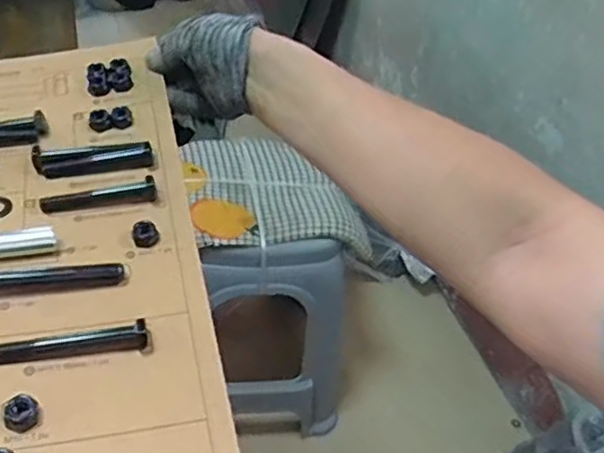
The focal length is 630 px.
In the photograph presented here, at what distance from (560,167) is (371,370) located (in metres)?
0.635

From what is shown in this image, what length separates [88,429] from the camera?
30.1cm

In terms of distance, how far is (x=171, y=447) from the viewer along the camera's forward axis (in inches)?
11.84

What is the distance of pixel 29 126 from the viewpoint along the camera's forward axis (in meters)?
0.434

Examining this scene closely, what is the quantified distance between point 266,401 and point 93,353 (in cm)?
95.6

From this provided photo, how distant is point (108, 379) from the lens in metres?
0.321

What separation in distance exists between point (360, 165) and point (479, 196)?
7.6 cm

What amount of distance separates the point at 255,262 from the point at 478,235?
2.213 ft

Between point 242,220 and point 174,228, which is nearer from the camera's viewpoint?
point 174,228

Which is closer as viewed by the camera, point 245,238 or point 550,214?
point 550,214

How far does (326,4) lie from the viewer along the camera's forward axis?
2.109 m

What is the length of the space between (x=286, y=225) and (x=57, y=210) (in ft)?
2.135

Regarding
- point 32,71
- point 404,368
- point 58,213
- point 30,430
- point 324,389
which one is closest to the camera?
point 30,430

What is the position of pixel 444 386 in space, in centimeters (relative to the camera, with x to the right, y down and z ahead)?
(33.8, 38.2, 153.8)

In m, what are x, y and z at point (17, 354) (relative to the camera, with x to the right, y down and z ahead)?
(-0.150, 0.068, 0.319)

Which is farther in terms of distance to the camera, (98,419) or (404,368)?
(404,368)

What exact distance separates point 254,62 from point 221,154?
0.722 meters

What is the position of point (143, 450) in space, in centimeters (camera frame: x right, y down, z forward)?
(-7.7, 10.8, 29.8)

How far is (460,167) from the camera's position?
0.364 meters

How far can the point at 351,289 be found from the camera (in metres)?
1.524

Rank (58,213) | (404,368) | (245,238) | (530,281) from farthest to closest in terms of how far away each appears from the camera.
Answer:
(404,368)
(245,238)
(58,213)
(530,281)

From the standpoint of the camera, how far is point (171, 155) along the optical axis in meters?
0.433

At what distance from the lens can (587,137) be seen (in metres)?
1.288
